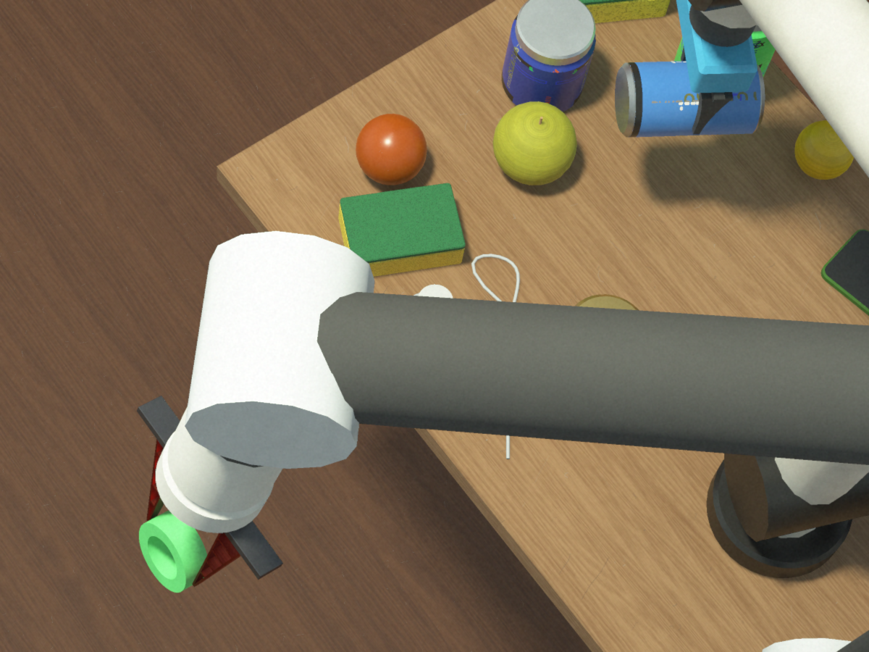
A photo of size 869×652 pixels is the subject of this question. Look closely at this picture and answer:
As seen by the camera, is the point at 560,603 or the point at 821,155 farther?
the point at 821,155

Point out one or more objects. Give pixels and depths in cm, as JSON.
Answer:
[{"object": "sponge", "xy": [403, 229], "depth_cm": 180.9}]

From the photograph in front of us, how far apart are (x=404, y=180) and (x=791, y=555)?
0.492m

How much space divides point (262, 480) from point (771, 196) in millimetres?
873

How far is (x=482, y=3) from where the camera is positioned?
2.992m

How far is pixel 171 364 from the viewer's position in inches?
106.11

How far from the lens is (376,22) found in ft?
9.715

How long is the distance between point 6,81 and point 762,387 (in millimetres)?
2047

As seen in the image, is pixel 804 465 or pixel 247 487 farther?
pixel 804 465

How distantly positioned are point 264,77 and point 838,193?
1.207 metres

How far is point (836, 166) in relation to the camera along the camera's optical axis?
187.3cm

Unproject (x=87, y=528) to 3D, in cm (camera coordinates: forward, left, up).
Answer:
(258.5, 45.4, -26.5)

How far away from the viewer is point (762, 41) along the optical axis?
1.828 m

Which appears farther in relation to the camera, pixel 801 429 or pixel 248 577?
pixel 248 577

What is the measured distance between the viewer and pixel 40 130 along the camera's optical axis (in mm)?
2832

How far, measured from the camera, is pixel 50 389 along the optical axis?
104.87 inches

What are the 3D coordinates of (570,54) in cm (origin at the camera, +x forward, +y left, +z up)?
(182.7, -12.6, 25.1)

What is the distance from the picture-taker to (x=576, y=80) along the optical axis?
6.127ft
